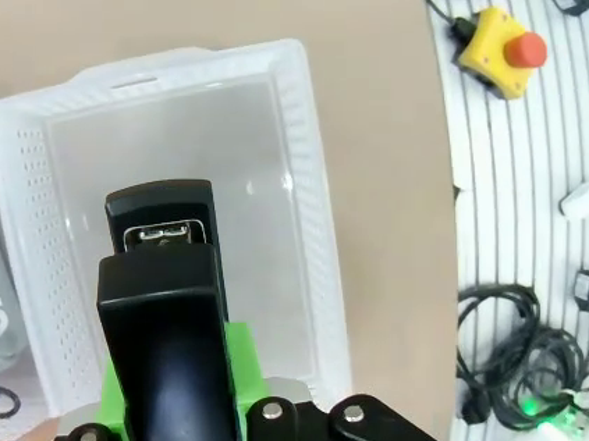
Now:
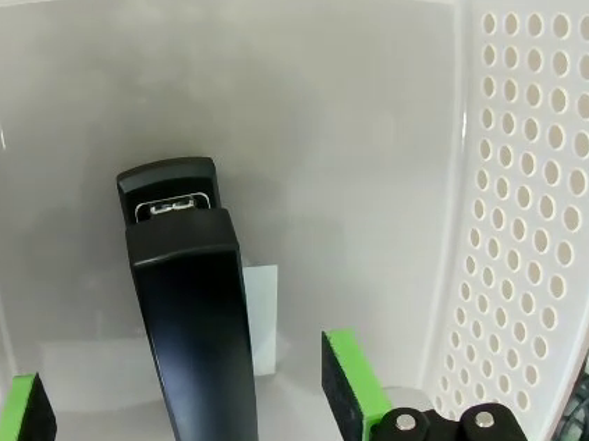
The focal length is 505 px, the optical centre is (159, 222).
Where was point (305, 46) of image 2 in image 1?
[194, 118]
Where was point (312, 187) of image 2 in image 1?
hidden
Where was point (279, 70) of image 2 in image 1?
[183, 131]
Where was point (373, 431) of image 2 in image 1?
on the gripper
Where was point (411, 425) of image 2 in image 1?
on the gripper
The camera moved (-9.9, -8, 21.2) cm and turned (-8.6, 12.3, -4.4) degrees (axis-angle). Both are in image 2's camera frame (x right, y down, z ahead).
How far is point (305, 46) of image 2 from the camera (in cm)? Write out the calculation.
In image 1: (194, 118)
Lens distortion: too large to triangulate
Depth by eye ≈ 16.6 cm
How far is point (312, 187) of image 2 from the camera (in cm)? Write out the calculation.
In image 1: hidden, so can't triangulate
Depth by eye ≈ 18.3 cm
